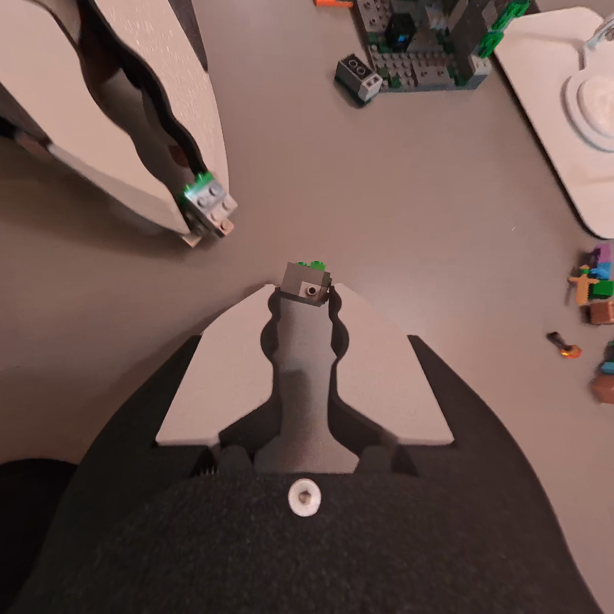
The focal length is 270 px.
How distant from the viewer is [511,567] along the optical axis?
4.2 cm

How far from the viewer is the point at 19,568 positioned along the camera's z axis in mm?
114

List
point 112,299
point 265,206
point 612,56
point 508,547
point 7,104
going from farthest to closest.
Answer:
point 612,56, point 265,206, point 112,299, point 7,104, point 508,547

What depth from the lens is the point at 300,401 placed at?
0.553ft

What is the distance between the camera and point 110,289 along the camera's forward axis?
0.15m

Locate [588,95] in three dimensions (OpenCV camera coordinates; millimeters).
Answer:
(258, -195, 253)

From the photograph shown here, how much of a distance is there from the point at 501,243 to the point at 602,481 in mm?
192

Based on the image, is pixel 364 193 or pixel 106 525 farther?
pixel 364 193

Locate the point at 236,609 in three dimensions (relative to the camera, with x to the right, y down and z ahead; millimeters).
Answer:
(-10, 42, 38)

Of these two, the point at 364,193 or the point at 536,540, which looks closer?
the point at 536,540

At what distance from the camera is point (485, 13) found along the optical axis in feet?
0.68

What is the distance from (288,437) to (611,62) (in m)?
0.47

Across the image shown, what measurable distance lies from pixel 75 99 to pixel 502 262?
0.27 m

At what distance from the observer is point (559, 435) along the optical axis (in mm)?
205

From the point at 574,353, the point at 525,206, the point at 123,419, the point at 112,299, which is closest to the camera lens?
the point at 123,419

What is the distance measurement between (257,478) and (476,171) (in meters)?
0.27

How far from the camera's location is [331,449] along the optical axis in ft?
0.55

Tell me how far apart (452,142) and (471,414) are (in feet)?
0.79

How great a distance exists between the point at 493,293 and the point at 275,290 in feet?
0.60

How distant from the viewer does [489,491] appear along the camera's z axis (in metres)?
0.05

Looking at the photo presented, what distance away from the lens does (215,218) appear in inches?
4.91

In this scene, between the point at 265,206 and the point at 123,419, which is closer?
the point at 123,419

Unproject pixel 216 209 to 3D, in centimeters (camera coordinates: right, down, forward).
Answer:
(-4.3, -4.6, 12.6)
